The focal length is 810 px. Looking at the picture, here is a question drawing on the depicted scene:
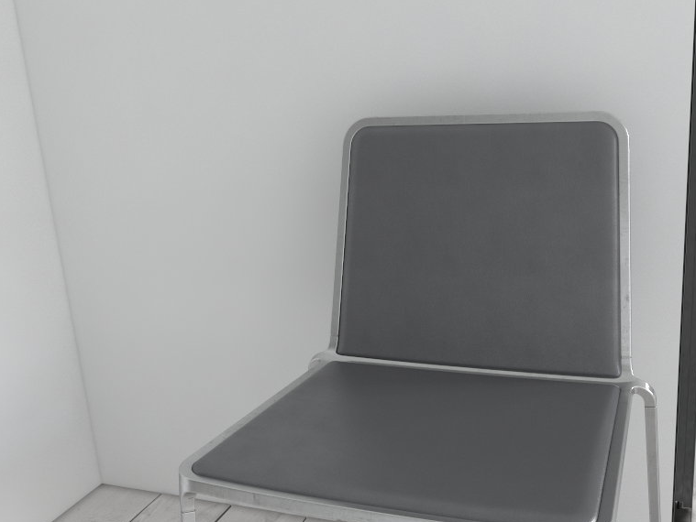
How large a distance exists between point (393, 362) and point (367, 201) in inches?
9.7

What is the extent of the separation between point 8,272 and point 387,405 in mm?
877

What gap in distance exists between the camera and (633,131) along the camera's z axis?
1.19 meters

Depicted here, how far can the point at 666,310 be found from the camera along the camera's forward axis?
1238mm

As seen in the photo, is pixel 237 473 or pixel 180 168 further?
pixel 180 168

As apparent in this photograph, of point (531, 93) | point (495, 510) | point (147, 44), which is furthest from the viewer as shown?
point (147, 44)

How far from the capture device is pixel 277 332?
154 cm

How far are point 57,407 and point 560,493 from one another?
47.6 inches

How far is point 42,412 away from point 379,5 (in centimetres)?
104

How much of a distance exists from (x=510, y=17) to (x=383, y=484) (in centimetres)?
73

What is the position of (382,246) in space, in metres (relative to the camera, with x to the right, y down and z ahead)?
(0.05, -0.02, 1.22)

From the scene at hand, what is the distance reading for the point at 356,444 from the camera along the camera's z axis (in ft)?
3.11

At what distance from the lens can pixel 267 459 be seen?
36.4 inches

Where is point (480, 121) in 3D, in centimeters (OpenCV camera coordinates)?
(19, -20, 116)

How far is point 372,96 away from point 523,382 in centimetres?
53

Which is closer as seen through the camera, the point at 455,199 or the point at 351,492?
the point at 351,492

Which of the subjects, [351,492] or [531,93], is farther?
[531,93]

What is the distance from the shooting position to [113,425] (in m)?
1.77

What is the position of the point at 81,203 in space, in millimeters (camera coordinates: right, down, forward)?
(-524, -112, 1635)

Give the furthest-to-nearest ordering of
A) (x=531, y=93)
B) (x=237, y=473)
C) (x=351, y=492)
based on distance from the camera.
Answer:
(x=531, y=93) > (x=237, y=473) > (x=351, y=492)

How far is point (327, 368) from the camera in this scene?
1204mm

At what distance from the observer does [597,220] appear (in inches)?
43.1

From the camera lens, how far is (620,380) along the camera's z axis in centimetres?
109
